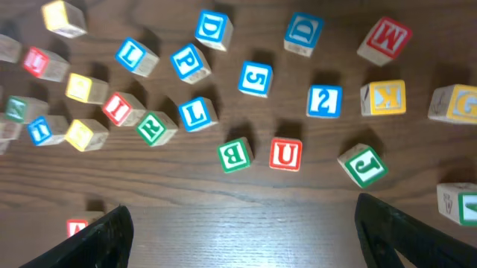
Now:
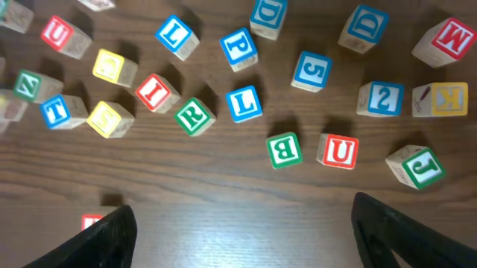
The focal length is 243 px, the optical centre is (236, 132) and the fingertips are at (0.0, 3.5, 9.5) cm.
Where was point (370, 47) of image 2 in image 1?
[310, 51]
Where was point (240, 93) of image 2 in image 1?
[190, 105]
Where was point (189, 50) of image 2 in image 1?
[149, 67]
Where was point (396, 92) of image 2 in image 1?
[335, 94]
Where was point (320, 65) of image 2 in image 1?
[261, 73]
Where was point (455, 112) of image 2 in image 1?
[394, 109]
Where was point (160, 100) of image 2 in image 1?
[124, 115]
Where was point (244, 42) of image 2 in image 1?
[191, 57]
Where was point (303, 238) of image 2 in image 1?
[264, 237]
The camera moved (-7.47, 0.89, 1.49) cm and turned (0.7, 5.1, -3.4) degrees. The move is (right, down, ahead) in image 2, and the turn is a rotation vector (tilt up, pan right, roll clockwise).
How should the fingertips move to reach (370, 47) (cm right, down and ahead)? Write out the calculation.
Same point in image 1: (310, 51)
Lens distortion: small
Without the rotation = (310, 51) rotated by (-0.7, -5.1, 3.4) degrees = (291, 60)
Shift in x = 291 − 370 = -79 px
Pixels from centre = 291 − 236 = 55 px
Depth = (focal length × move right − pixels from centre × move ahead) ÷ shift = (243 × (-7.47) − 55 × 1.49) ÷ (-79) = (-1815.21 − 81.95) ÷ (-79) = -1897.16 ÷ (-79) = 24.0 cm
Right of the camera ≈ 13.3 cm
Down from the camera ≈ -8.6 cm
From the fingertips = (right, down, depth) − fingertips = (13.3, -8.6, 24.0) − (0.0, 3.5, 9.5) = (13.3, -12.1, 14.5) cm
Between the fingers? no
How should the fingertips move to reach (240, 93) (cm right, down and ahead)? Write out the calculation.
Same point in image 1: (190, 105)
Lens distortion: small
Without the rotation = (190, 105) rotated by (-0.7, -5.1, 3.4) degrees = (169, 104)
Shift in x = 169 − 240 = -71 px
Pixels from centre = 169 − 236 = -67 px
Depth = (focal length × move right − pixels from centre × move ahead) ÷ shift = (243 × (-7.47) − (-67) × 1.49) ÷ (-71) = (-1815.21 − (-99.83)) ÷ (-71) = -1715.38 ÷ (-71) = 24.2 cm
Right of the camera = (x − centre x) × depth ÷ focal length = (240 − 236) × 24.2 ÷ 243 = 0.4 cm
Down from the camera = (y − centre y) × depth ÷ focal length = (93 − 132) × 24.2 ÷ 243 = -3.9 cm
From the fingertips = (right, down, depth) − fingertips = (0.4, -3.9, 24.2) − (0.0, 3.5, 9.5) = (0.4, -7.4, 14.7) cm
Between the fingers? no
